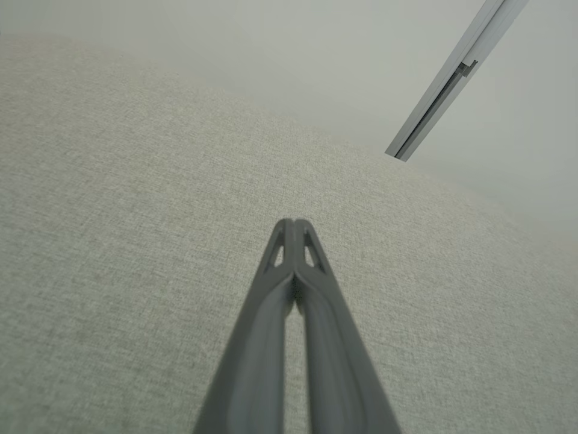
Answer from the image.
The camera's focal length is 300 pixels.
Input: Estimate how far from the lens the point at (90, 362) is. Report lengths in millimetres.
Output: 134 mm
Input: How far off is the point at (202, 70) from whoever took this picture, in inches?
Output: 26.4 in
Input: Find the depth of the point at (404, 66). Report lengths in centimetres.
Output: 60.2 cm
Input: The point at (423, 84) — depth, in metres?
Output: 0.618 m
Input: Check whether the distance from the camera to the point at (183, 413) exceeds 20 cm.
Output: Nope
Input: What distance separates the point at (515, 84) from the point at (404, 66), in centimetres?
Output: 24.2 cm
